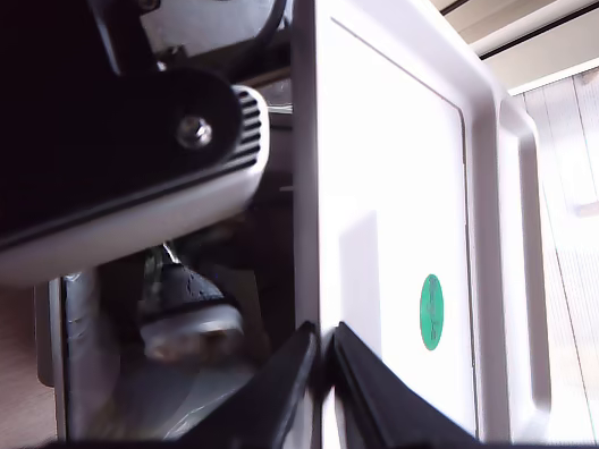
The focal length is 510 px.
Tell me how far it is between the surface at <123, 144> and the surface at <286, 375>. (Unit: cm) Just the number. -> 5.5
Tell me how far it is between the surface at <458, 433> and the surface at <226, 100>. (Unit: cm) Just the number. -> 7.3
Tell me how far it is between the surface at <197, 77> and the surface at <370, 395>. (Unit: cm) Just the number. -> 6.9
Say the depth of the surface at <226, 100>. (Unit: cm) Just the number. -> 10.2
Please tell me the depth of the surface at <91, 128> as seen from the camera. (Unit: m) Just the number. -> 0.102
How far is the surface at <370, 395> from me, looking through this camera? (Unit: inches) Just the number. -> 3.6
